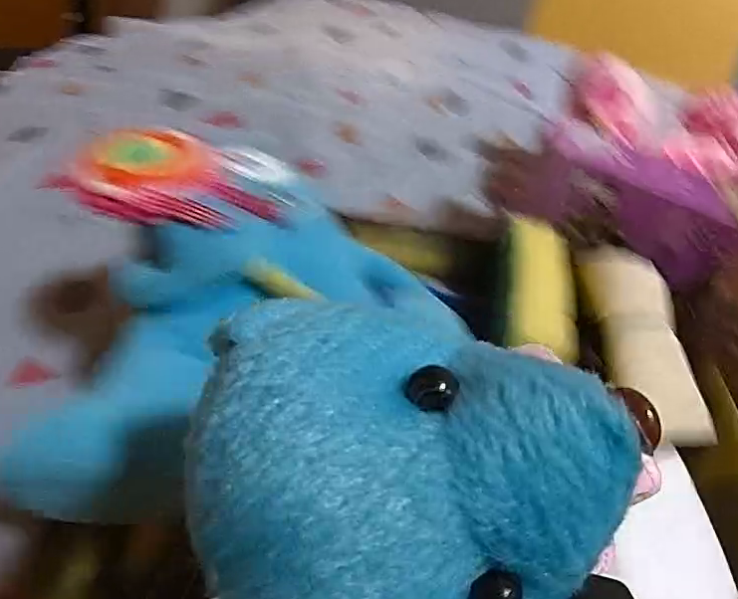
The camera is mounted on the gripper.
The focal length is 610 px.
**Could you estimate how far the point at x=599, y=297 is from the camera in centimetres? A rough figure will do.**
I'd say 30 centimeters.

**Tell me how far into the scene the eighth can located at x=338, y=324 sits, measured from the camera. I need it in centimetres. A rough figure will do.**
No eighth can in view, so I can't say.

**Work out how much farther the point at x=92, y=509 lies from the camera than the blue plush bear located at x=395, y=522 does. I need it in centimetres. A rough figure will do.**
It's 8 centimeters deeper.

